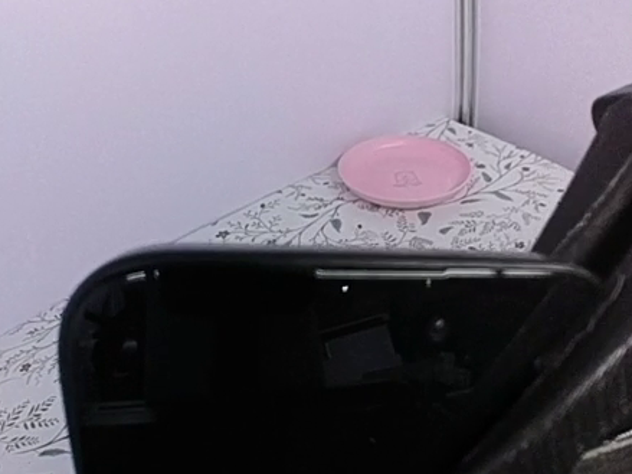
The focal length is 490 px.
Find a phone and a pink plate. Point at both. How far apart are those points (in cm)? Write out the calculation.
Phone: pixel (269, 402), depth ≈ 5.5 cm
Pink plate: pixel (395, 172), depth ≈ 72.0 cm
Difference across the image ≈ 23.2 cm
Depth difference = 72.0 − 5.5 = 66.5 cm
Total distance = √(difference across the image² + depth difference²) = √(23.2² + 66.5²) = 70.4 cm
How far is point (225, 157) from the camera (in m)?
0.65
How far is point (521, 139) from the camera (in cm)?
79.8
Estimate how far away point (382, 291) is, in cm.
5.2
